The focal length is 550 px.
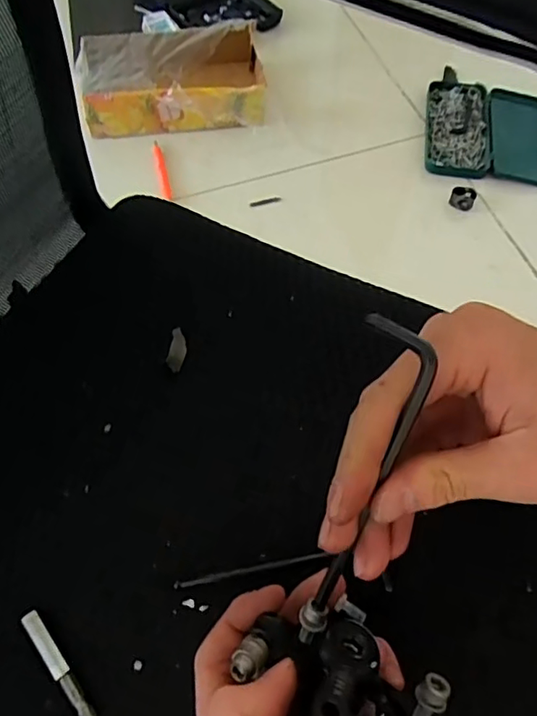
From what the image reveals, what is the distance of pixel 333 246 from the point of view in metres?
0.982

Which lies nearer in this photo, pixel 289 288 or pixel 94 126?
pixel 289 288

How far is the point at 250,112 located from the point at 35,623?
3.200 ft

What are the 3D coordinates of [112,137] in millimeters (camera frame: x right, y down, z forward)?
(-297, -420, 1039)

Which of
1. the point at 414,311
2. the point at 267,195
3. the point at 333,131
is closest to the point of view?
the point at 414,311

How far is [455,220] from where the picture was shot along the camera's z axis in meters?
0.995

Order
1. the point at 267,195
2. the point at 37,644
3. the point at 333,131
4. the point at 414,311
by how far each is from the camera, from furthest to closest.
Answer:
1. the point at 333,131
2. the point at 267,195
3. the point at 414,311
4. the point at 37,644

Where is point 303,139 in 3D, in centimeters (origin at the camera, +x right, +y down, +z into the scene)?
(6.9, -43.2, 107.6)

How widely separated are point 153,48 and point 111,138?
0.663 feet

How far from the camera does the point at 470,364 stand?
189 millimetres

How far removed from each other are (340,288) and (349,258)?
0.629 metres

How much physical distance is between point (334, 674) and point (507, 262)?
2.979 ft

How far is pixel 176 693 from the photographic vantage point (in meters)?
0.260

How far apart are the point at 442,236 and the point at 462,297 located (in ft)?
0.401

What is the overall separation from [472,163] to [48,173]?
2.981ft

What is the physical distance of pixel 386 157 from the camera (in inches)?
41.73

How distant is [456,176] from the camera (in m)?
1.024

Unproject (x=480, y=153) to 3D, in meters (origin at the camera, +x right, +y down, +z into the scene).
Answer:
(0.419, -0.404, 1.079)

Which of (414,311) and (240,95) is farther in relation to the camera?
(240,95)

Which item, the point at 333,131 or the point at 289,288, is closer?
the point at 289,288

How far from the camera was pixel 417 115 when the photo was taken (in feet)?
3.625

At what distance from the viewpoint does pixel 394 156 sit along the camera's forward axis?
105.7 centimetres

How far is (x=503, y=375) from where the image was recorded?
19.0 centimetres
